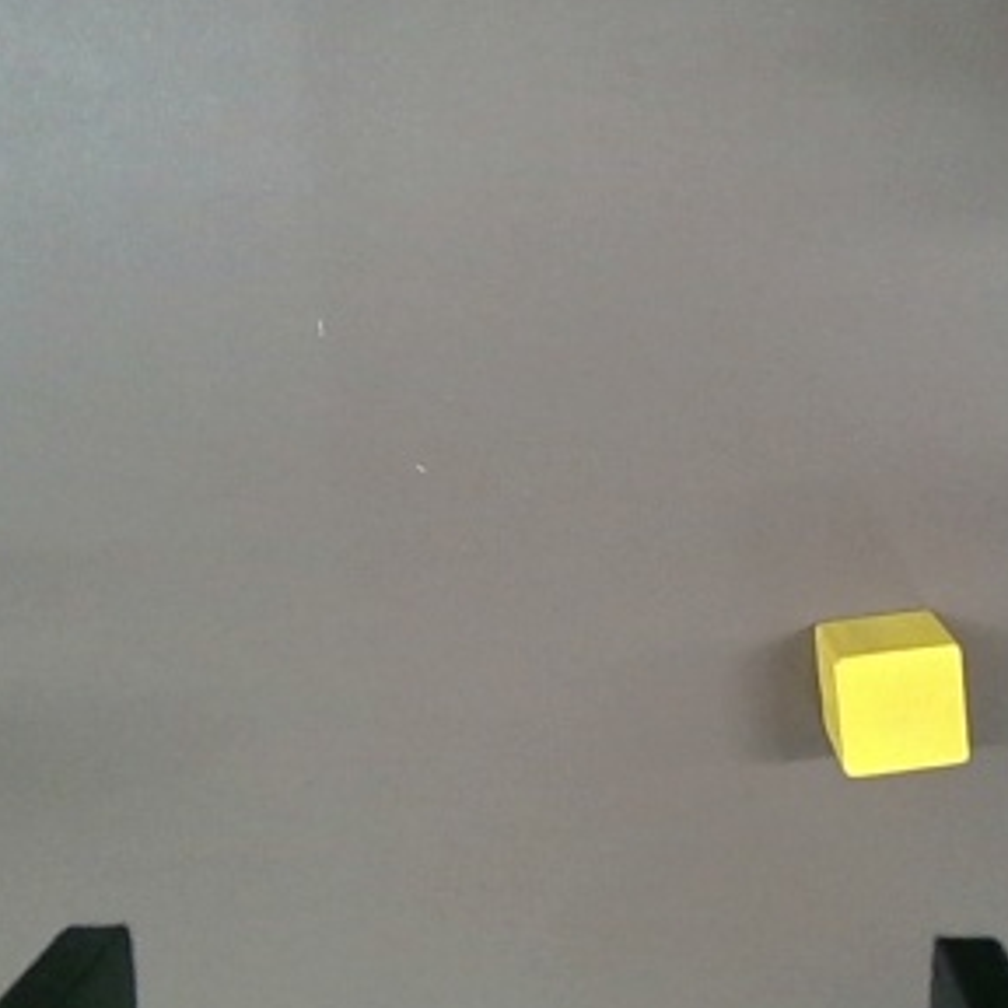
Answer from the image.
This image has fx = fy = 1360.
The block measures 5.4 centimeters across.
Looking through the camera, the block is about 52.0 centimeters away.
